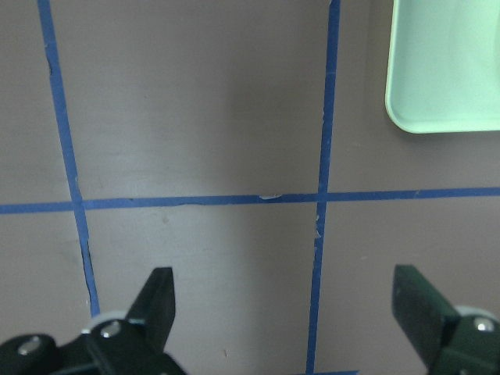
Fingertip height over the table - 20.5 cm
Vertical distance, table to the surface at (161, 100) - 0.0 cm
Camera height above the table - 34.3 cm
